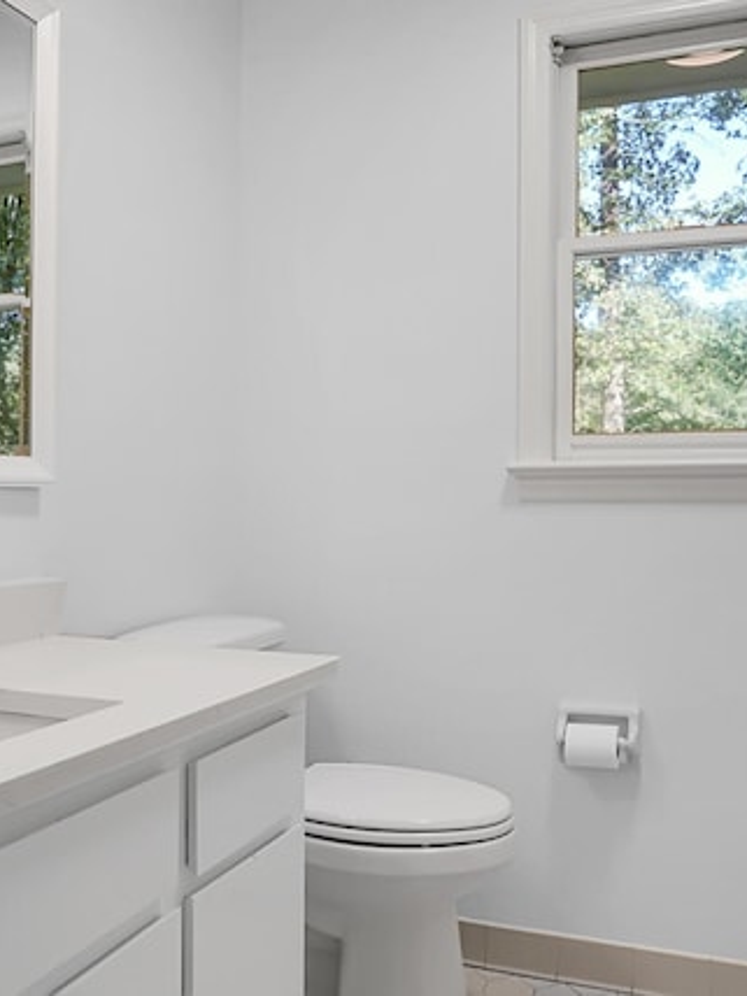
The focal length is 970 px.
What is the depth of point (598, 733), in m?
2.12
